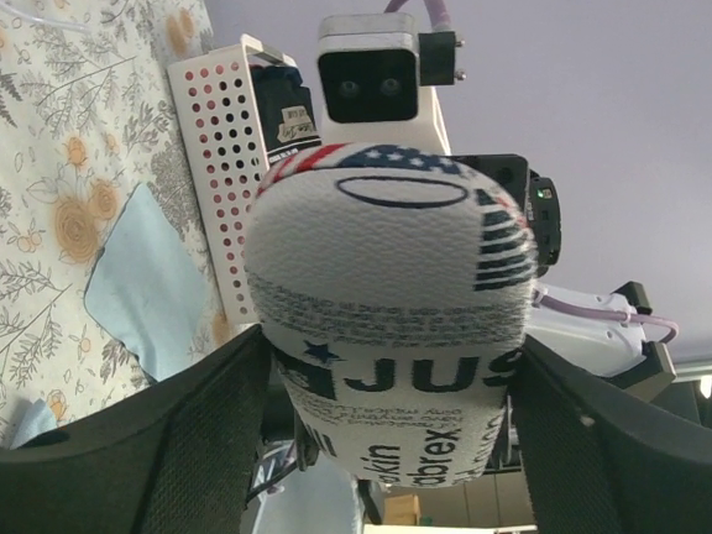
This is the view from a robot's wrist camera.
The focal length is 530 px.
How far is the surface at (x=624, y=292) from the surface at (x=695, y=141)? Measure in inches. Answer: about 15.2 in
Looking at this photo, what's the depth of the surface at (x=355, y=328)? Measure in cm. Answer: about 11.0 cm
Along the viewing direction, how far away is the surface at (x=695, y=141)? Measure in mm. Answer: about 711 mm
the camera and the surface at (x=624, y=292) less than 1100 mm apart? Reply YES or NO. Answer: YES
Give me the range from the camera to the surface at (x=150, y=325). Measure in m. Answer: about 0.435 m
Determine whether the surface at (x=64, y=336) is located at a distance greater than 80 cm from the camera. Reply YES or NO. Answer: NO
